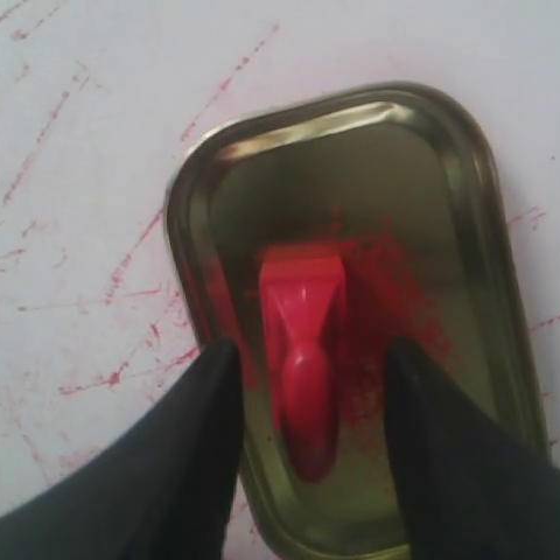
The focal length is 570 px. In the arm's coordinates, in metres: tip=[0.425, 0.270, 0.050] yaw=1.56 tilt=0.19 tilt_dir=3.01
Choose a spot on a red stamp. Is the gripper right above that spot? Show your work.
Red stamp: at (302, 306)
Spot straight below the gripper: (319, 415)
Error right in the picture ≈ -0.004 m
Error up in the picture ≈ 0.023 m
Picture right, in the arm's axes = (cos(yaw), sin(yaw)) = (cos(1.56), sin(1.56)) = (0.011, 1.000)
Picture up, in the arm's axes = (-sin(yaw), cos(yaw)) = (-1.000, 0.011)
Move = error right · picture right + error up · picture up = -0.004 · (0.011, 1.000) + 0.023 · (-1.000, 0.011) = (-0.023, -0.004) m
Goal = tip + move = (0.425, 0.270) + (-0.023, -0.004) = (0.402, 0.266) m
Length of the move = √((-0.023)² + (-0.004)²) = 0.023 m
Lined up (within 0.02 m)? 0.023 ≥ 0.02, so no
